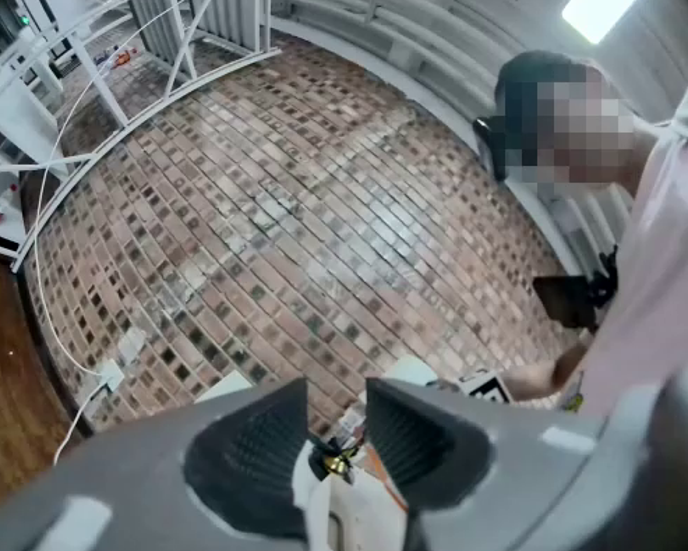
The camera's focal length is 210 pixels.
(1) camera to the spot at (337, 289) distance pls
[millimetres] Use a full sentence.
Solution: The estimated depth of the spot at (337, 289) from the camera is 689 mm.
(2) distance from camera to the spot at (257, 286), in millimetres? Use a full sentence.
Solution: The camera sees the spot at (257, 286) at a depth of 631 mm.
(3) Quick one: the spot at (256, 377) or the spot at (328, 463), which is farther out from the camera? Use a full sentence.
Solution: Comparing the spot at (256, 377) and the spot at (328, 463), the more distant object is the spot at (256, 377).
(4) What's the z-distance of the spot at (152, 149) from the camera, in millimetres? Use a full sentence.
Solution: In this image, the depth of the spot at (152, 149) is roughly 627 mm.
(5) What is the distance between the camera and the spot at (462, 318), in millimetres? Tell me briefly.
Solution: The scene depth at the spot at (462, 318) is 780 mm.
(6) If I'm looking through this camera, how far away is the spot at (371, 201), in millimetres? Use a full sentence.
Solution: The photo places the spot at (371, 201) at a depth of 791 mm.
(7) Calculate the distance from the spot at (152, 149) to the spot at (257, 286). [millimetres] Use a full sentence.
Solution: The 3D distance between the spot at (152, 149) and the spot at (257, 286) comes to 812 mm.
